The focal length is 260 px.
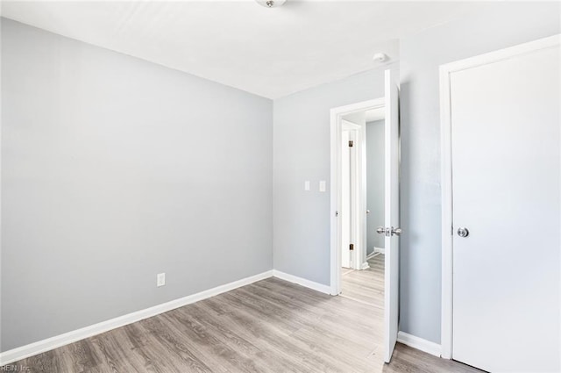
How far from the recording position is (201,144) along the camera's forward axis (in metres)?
2.97

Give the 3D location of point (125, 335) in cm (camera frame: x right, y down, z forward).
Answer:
(-131, 126, 223)

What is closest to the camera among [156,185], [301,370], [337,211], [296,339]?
[301,370]

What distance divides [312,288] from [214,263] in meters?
1.24

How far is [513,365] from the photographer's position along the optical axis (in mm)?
1671

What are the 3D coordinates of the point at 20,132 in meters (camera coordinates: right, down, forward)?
(-1.90, -0.39, 1.93)

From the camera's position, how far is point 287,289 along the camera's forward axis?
10.7ft

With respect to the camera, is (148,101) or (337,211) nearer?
(148,101)

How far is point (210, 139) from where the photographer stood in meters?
3.05

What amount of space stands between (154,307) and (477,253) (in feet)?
9.22

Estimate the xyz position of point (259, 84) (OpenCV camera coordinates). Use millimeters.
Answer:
(-249, -1231, 3188)

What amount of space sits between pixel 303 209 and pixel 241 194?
0.82 m

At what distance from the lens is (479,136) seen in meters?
1.80

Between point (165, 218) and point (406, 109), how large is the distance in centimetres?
246

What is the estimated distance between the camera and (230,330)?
232 cm

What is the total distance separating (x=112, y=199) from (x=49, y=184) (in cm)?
44

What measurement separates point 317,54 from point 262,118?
1.36 m

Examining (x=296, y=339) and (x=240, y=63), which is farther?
(x=240, y=63)

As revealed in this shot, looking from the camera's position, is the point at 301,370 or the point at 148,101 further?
the point at 148,101

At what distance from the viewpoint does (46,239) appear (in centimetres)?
203

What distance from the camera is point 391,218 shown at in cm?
189

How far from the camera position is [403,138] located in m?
2.17

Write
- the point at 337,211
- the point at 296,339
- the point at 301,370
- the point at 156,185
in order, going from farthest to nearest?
the point at 337,211, the point at 156,185, the point at 296,339, the point at 301,370
